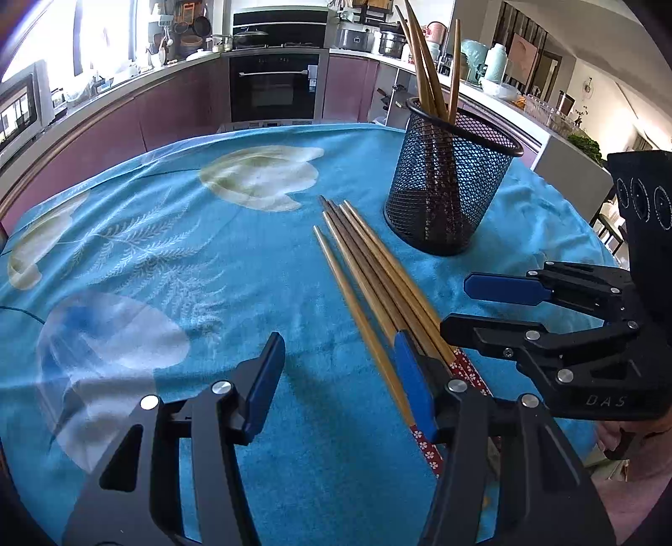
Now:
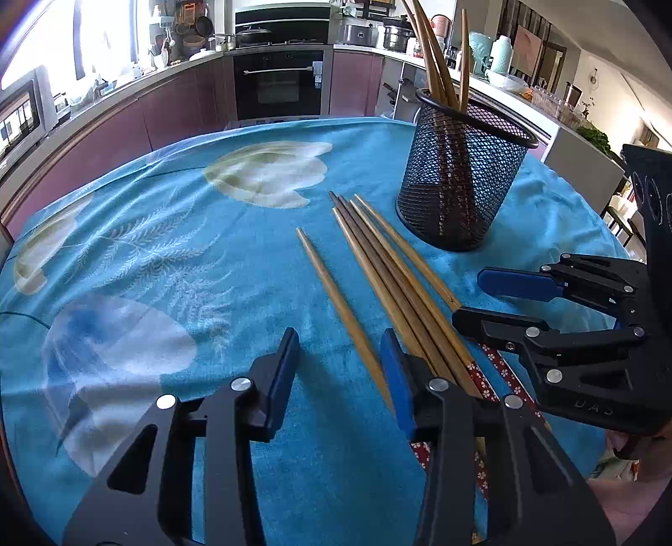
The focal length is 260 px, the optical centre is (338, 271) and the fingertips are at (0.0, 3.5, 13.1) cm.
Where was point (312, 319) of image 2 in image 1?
[301, 317]
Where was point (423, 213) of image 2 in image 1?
[410, 219]
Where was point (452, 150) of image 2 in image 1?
[439, 158]
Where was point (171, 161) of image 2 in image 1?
[166, 162]
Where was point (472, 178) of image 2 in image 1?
[458, 185]
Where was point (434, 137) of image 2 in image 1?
[422, 145]
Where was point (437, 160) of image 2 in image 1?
[424, 167]
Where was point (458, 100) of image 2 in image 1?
[447, 109]
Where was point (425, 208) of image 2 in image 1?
[411, 213]
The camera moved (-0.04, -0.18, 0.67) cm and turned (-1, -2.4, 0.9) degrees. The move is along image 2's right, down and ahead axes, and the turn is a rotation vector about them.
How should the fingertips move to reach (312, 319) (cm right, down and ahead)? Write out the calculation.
Same point in image 1: (301, 317)
Lens distortion: small
Without the rotation = (301, 317) rotated by (1, 2.4, -0.9) degrees = (313, 313)
Shift in y = 313 − 319 = -6 px, too small to triangulate
Depth by eye ≈ 13.8 cm
Right of the camera = (x − centre x) × depth ÷ focal length = (312 − 338) × 13.8 ÷ 260 = -1.4 cm
Down from the camera = (y − centre y) × depth ÷ focal length = (319 − 271) × 13.8 ÷ 260 = 2.5 cm
Offset = (right, down, depth) − fingertips = (-1.4, 2.5, 13.8) − (0.0, 3.5, 13.1) = (-1.4, -1.0, 0.7) cm
Between the fingers? maybe
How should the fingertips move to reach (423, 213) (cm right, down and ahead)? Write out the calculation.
Same point in image 1: (410, 219)
Lens distortion: small
Without the rotation = (410, 219) rotated by (1, 2.4, -0.9) degrees = (421, 212)
Shift in x = 421 − 423 = -2 px, too small to triangulate
Depth by eye ≈ 17.6 cm
Right of the camera ≈ 6.1 cm
Down from the camera ≈ -4.1 cm
Offset = (right, down, depth) − fingertips = (6.1, -4.1, 17.6) − (0.0, 3.5, 13.1) = (6.1, -7.6, 4.5) cm
Between the fingers? no
